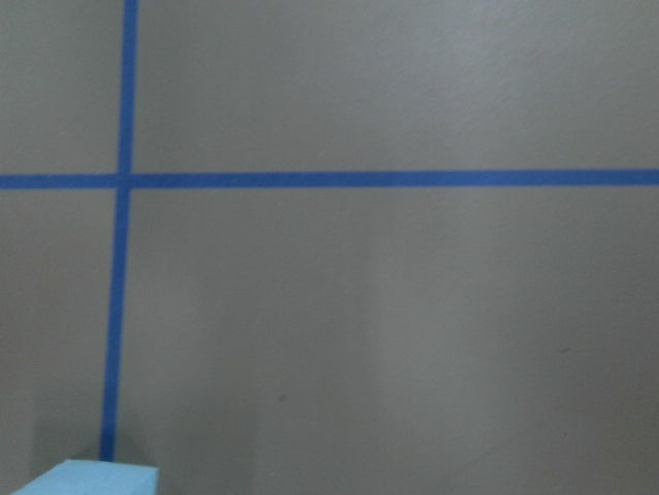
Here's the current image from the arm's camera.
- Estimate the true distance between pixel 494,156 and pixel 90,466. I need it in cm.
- about 32.6 cm
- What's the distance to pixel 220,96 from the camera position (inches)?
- about 12.5 in
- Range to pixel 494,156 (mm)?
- about 300 mm
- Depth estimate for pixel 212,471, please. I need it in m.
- about 0.303 m
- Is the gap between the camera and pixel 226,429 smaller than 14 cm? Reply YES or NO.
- NO
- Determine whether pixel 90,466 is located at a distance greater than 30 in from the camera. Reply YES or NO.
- NO
